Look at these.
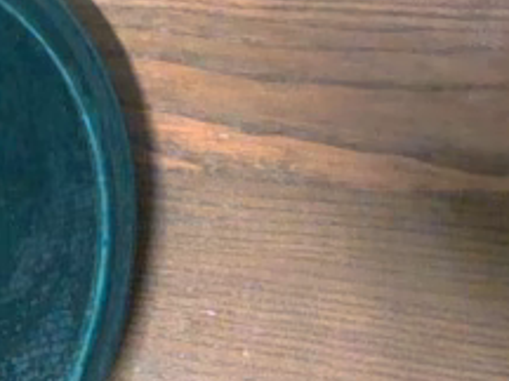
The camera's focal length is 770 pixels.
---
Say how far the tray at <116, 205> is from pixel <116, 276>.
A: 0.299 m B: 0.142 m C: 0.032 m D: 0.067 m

C

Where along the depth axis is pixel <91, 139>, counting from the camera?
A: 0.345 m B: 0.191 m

A

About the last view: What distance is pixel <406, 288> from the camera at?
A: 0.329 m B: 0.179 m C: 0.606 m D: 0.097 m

A

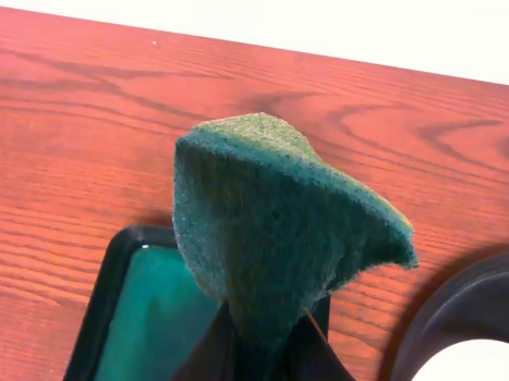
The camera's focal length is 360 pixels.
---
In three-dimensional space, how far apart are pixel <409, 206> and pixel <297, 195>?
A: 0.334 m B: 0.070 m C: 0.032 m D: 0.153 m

A

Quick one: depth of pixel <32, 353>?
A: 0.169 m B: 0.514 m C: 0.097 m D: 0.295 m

D

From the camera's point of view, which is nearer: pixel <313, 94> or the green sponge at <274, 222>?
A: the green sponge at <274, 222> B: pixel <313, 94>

A

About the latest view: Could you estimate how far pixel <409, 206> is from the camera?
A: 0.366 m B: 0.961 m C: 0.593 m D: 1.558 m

A

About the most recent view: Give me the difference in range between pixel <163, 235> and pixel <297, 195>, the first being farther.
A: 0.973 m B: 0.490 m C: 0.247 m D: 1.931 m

C

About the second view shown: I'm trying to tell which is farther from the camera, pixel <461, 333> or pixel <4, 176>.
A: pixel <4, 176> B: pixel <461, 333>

A

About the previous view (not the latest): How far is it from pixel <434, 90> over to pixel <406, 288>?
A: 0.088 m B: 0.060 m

A

